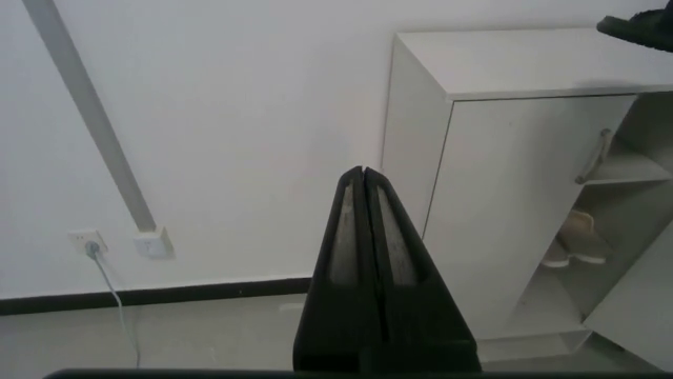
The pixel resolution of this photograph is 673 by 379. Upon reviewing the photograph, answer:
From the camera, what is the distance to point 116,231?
626 mm

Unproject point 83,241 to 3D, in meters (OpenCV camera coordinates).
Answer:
(-0.470, 0.093, 0.632)

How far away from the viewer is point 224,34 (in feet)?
1.481

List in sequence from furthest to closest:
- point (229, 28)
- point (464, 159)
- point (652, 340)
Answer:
point (652, 340), point (229, 28), point (464, 159)

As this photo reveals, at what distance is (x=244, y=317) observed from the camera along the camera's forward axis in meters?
0.742

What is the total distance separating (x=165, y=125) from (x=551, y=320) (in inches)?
30.40

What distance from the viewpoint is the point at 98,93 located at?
47.8 centimetres

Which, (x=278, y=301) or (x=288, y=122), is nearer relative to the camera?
(x=288, y=122)

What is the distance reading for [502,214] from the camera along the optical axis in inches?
15.98

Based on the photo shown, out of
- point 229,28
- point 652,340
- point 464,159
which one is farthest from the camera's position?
point 652,340

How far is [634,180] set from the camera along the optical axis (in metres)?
0.471

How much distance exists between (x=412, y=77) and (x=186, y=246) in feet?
1.726

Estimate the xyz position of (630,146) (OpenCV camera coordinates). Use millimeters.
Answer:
(465, -70, 529)

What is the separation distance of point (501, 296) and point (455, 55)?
37.7cm

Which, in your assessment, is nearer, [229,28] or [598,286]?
[229,28]

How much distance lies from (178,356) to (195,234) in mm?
262

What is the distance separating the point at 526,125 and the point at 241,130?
390 mm

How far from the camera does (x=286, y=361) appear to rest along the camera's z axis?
69.0 centimetres

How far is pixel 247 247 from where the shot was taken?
0.687 m

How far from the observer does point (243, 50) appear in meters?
0.465

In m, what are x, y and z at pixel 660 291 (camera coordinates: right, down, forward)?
(0.499, 0.152, 0.514)

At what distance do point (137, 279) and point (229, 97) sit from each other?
46.5 centimetres

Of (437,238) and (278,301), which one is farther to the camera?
(278,301)
